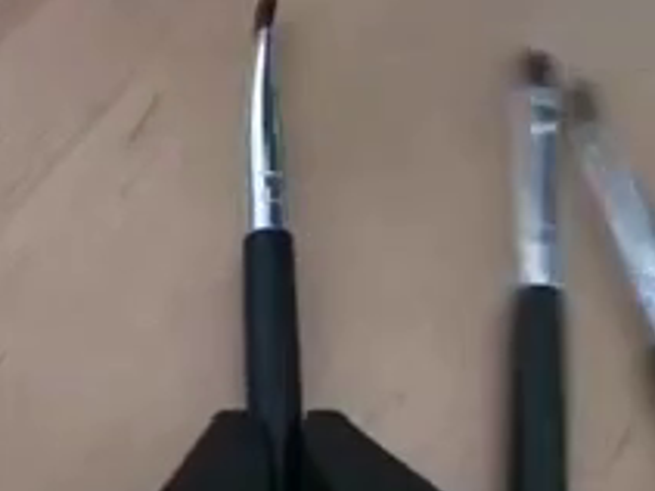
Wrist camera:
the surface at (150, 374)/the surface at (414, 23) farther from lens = The surface at (414, 23).
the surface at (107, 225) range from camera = 9.7 centimetres.
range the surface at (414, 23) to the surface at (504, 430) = 4.5 centimetres.
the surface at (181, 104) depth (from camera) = 10.3 centimetres.
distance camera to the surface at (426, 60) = 11.0 centimetres.
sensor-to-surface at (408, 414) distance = 9.3 centimetres.
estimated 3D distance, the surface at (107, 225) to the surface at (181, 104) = 1.6 centimetres.
